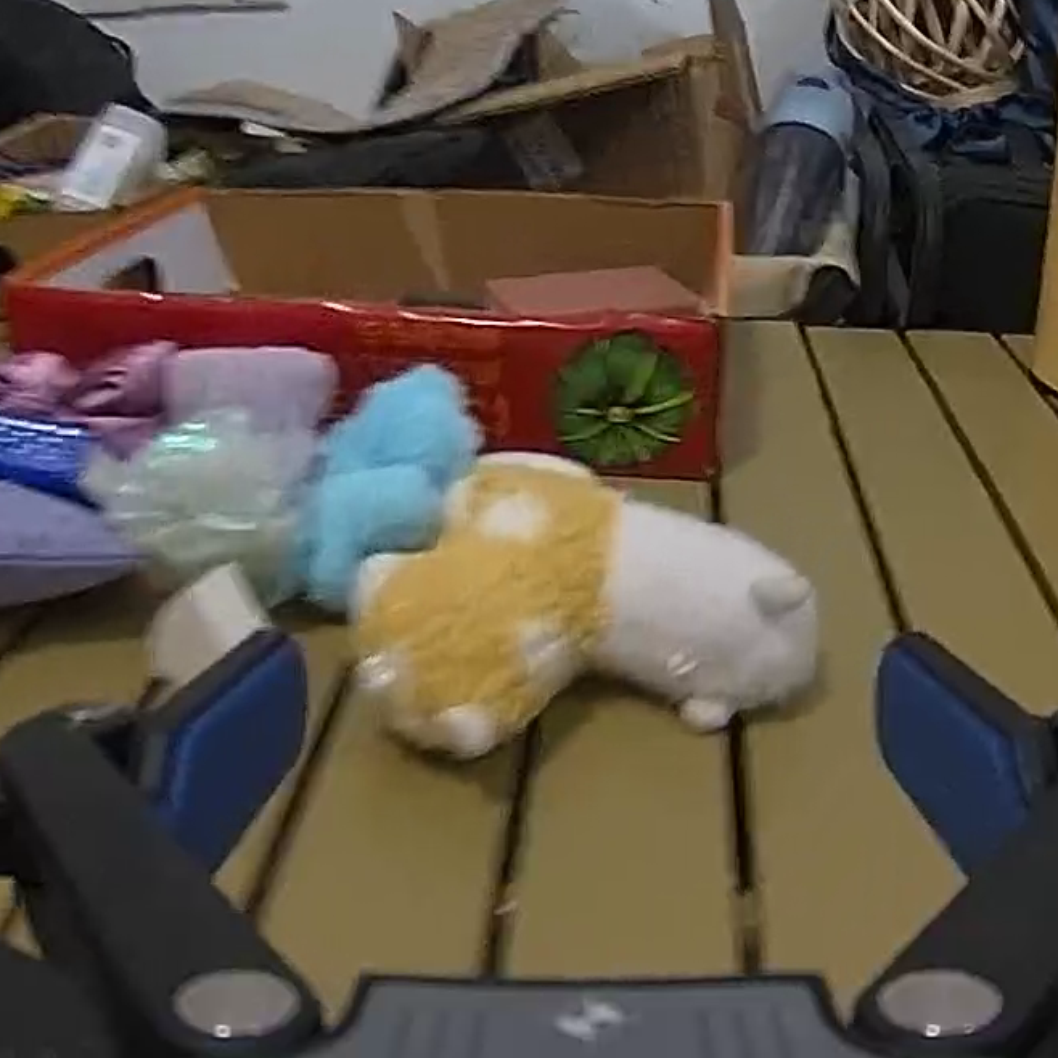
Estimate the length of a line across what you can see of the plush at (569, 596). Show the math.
True size ≈ 12.3 cm
Endpoints: (354, 622), (794, 570)
Size in the image = √((794 − 354)² + (622 − 570)²) = 443 px
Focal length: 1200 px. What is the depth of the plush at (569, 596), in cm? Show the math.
Distance from the camera = focal length × true size / size in the image = 1200 × 12.3 / 443 = 33.3 cm
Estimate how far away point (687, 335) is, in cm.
46.5
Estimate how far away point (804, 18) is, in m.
1.17
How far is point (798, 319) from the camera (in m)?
0.72
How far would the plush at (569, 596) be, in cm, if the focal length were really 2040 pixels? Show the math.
Distance from the camera = focal length × true size / size in the image = 2040 × 12.3 / 443 = 56.6 cm
